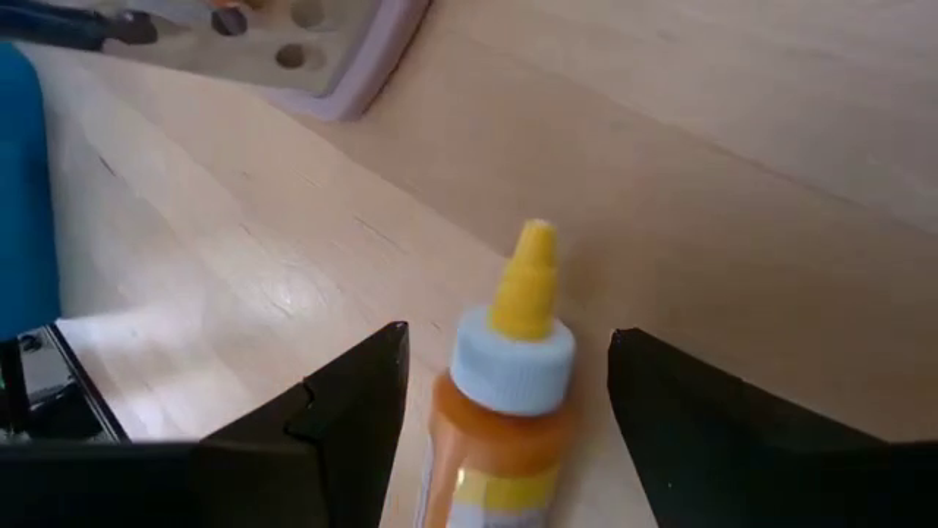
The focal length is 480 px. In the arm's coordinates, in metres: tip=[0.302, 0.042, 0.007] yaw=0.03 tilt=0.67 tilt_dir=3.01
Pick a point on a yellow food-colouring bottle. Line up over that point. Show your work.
Yellow food-colouring bottle: at (500, 415)
Going straight down, the gripper lands at: (512, 341)
Gap right in the picture: about 0.002 m
Gap up in the picture: about -0.015 m
Picture right, in the arm's axes = (cos(yaw), sin(yaw)) = (cos(0.03), sin(0.03)) = (1.000, 0.030)
Picture up, in the arm's axes = (-sin(yaw), cos(yaw)) = (-0.030, 1.000)
Move = gap right * picture right + gap up * picture up = 0.002 * (1.000, 0.030) + (-0.015) * (-0.030, 1.000) = (0.002, -0.015) m
Target = tip + move = (0.302, 0.042) + (0.002, -0.015) = (0.304, 0.027) m
Length of the move = sqrt(0.002^2 + (-0.015)^2) = 0.015 m
Already lined up (within 0.02 m)? 0.015 < 0.02, so yes
